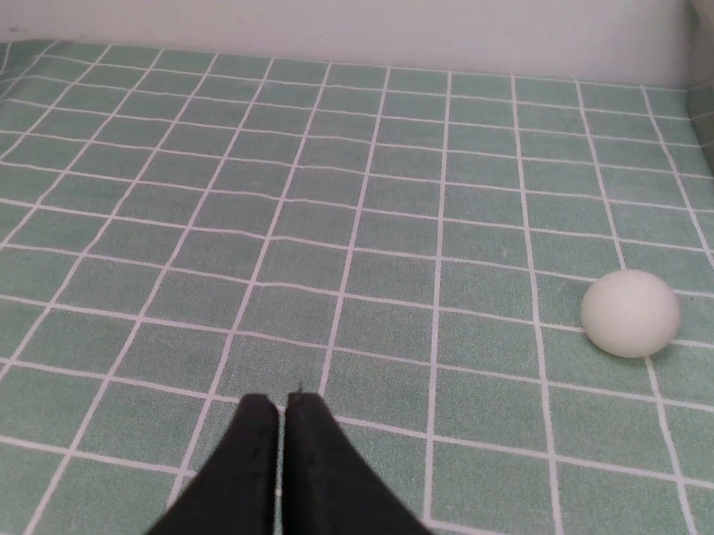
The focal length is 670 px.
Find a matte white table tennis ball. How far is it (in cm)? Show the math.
Pixel: (629, 303)
Edges: (630, 270), (630, 357)
Apparent span = 357 - 270 = 87 px
True span ≈ 3.8 cm
Distance from the camera = focal length * true span / apparent span = 670 * 3.8 / 87 = 29.3 cm
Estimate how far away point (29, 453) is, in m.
0.262
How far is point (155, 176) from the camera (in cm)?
40.3
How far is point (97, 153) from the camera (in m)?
0.420
